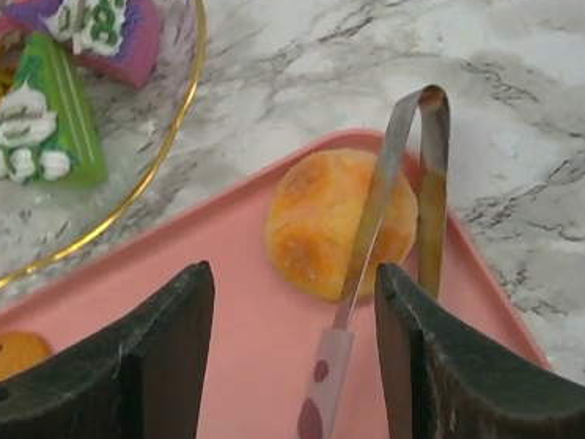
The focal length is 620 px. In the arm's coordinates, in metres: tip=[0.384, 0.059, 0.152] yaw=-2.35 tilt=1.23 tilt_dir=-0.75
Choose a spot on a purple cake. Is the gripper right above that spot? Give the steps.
Purple cake: at (106, 21)
Going straight down, the gripper lands at: (340, 348)
Error right in the image: about -0.102 m
Error up in the image: about 0.149 m
Image right, in the arm's axes = (cos(yaw), sin(yaw)) = (cos(-2.35), sin(-2.35)) = (-0.703, -0.711)
Image up, in the arm's axes = (-sin(yaw), cos(yaw)) = (0.711, -0.703)
Move = error right * image right + error up * image up = -0.102 * (-0.703, -0.711) + 0.149 * (0.711, -0.703) = (0.178, -0.032) m
Target = tip + move = (0.384, 0.059) + (0.178, -0.032) = (0.562, 0.027) m
Length of the move = sqrt(0.178^2 + (-0.032)^2) = 0.181 m
Lined up (within 0.02 m)? 0.181 >= 0.02, so no
